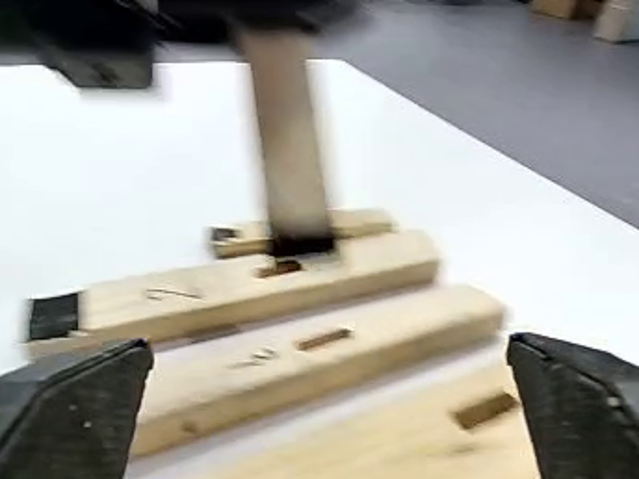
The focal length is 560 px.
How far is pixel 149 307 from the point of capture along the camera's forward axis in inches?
10.97

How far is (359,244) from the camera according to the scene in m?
0.371

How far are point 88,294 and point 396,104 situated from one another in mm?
471

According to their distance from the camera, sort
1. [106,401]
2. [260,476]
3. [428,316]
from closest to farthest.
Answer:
[106,401]
[260,476]
[428,316]

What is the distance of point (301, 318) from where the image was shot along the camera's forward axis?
0.942 feet

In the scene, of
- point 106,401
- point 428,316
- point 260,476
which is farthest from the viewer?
point 428,316

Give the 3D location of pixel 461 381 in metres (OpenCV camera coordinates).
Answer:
(0.065, 0.065, 0.253)

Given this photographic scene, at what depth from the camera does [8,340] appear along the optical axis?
0.277 m

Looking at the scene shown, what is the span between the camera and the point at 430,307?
30.8 cm

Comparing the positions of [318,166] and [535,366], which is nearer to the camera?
[535,366]

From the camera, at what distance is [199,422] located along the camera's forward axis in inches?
9.17

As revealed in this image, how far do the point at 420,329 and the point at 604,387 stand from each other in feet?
0.722

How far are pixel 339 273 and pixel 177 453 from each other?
0.145m

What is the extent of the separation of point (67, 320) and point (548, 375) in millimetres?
232

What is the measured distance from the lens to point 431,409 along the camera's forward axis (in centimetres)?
23.6

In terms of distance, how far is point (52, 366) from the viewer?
7.9 centimetres

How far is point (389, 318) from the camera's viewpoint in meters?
0.295

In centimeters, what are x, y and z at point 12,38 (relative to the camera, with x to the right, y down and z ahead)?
(-9.6, -6.2, 18.6)

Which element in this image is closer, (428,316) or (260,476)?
(260,476)

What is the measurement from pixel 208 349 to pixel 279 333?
0.119 feet

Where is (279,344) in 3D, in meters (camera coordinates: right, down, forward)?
(-0.019, 0.050, 0.266)

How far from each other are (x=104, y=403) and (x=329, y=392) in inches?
7.69
